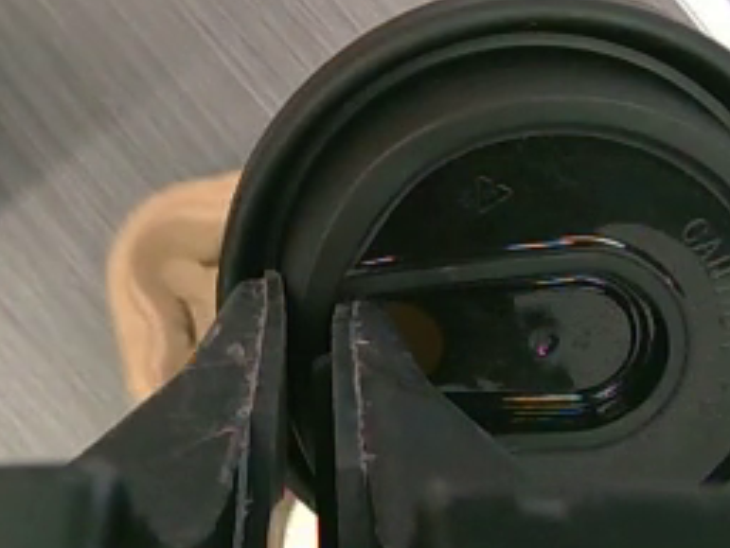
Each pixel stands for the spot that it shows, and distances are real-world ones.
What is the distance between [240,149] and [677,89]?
382mm

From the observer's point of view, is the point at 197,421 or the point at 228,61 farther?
the point at 228,61

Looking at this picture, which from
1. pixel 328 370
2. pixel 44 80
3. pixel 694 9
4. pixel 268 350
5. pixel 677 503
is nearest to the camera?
pixel 677 503

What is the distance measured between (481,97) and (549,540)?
10.5 cm

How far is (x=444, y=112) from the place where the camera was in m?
0.136

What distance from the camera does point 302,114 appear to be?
0.478 feet

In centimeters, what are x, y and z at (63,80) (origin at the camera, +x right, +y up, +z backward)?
(-13.6, 8.8, -49.4)

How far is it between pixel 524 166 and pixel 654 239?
1.9 centimetres

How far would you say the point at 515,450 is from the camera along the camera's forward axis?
5.86 inches

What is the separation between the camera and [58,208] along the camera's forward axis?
0.488m

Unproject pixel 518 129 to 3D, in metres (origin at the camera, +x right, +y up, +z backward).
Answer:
(0.019, 0.018, -0.135)

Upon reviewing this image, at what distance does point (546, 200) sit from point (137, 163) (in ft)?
1.253

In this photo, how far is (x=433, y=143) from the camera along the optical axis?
0.135 meters

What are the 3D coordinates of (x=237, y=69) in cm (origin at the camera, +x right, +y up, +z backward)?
(-6.0, 9.6, -51.4)

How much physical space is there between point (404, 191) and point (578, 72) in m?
0.027

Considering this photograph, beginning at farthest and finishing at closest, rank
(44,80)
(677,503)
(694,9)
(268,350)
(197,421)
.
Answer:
(694,9)
(44,80)
(268,350)
(197,421)
(677,503)

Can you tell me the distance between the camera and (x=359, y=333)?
0.401 feet

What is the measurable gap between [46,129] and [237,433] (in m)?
0.425

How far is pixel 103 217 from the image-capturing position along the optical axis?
1.616 ft

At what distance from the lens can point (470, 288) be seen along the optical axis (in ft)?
0.471

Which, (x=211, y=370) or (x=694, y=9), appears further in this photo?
(x=694, y=9)

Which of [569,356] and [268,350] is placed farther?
[569,356]

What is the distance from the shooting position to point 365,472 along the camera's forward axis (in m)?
0.086
